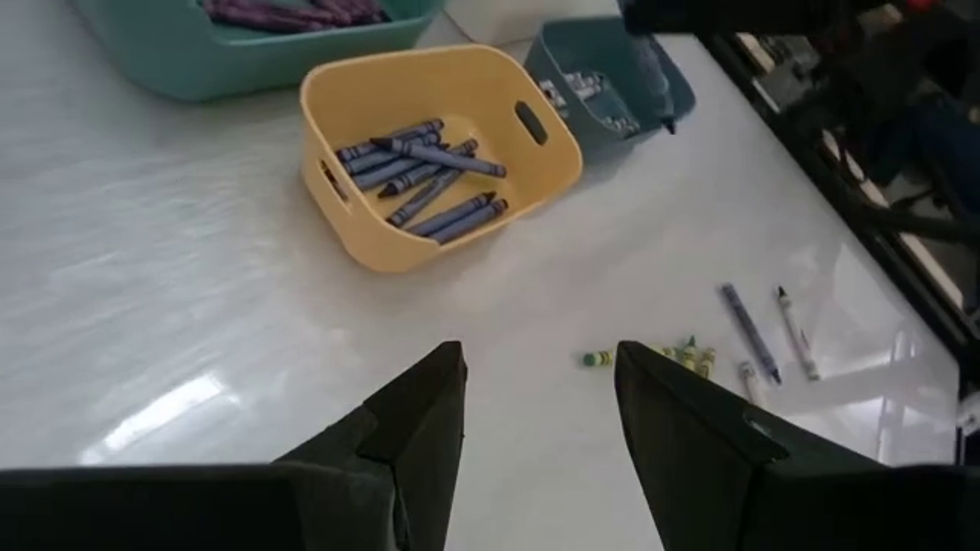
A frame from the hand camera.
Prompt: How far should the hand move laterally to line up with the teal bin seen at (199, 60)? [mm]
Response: Left by 148 mm

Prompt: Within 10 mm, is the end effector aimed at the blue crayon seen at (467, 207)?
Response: No

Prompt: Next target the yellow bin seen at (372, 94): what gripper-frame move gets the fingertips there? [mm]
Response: Left by 79 mm / up by 59 mm / forward by 197 mm

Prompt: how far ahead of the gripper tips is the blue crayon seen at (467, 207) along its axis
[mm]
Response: About 215 mm

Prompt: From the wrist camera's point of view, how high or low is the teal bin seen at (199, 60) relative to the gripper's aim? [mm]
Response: Up by 74 mm

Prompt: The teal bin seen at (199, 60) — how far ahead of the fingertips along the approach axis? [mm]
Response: About 153 mm

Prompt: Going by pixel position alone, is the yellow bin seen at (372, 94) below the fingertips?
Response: No

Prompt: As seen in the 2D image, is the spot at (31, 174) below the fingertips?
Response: No

